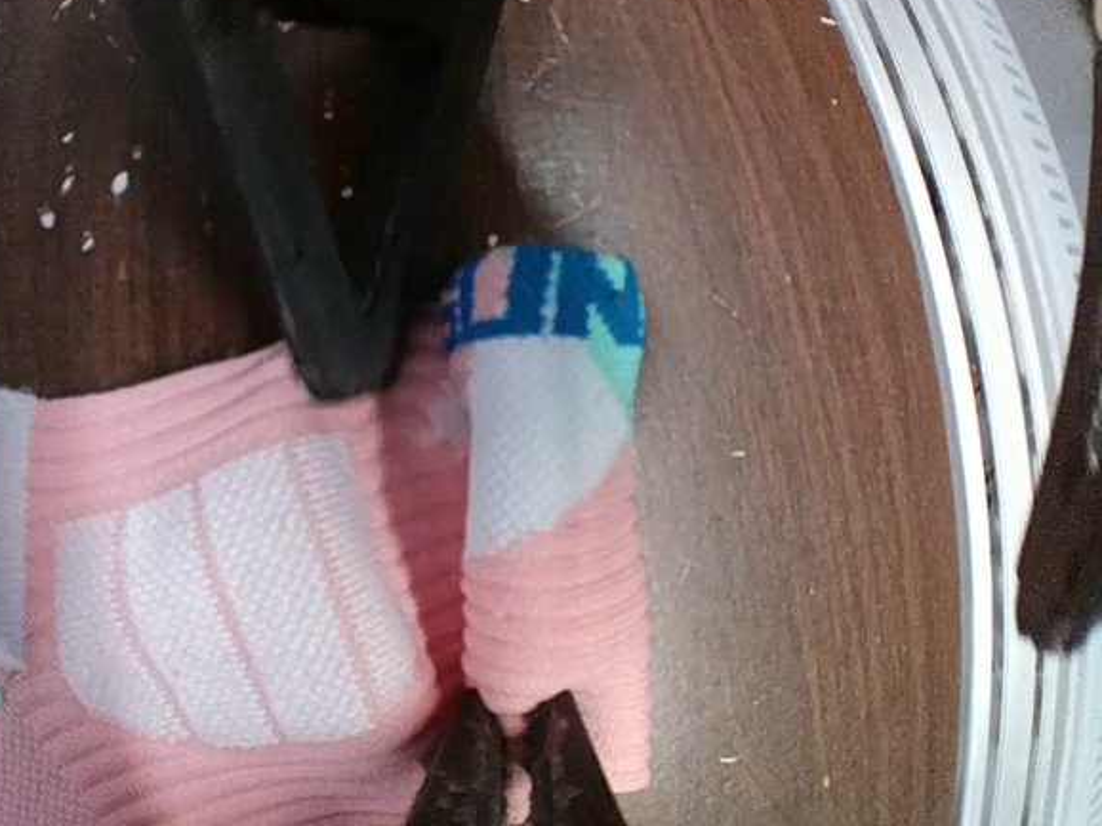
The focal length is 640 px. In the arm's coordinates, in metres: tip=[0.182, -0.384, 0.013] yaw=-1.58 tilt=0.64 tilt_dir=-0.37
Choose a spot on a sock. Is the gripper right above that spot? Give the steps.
Sock: at (172, 596)
Going straight down, the gripper lands at: (500, 700)
Offset right in the picture ≈ -0.052 m
Offset up in the picture ≈ 0.021 m
Picture right, in the arm's axes = (cos(yaw), sin(yaw)) = (cos(-1.58), sin(-1.58)) = (-0.009, -1.000)
Picture up, in the arm's axes = (-sin(yaw), cos(yaw)) = (1.000, -0.009)
Move = offset right * picture right + offset up * picture up = -0.052 * (-0.009, -1.000) + 0.021 * (1.000, -0.009) = (0.021, 0.052) m
New position = tip + move = (0.182, -0.384) + (0.021, 0.052) = (0.203, -0.332) m
Length of the move = sqrt(0.021^2 + 0.052^2) = 0.056 m
Lined up (within 0.02 m)? 0.056 >= 0.02, so no
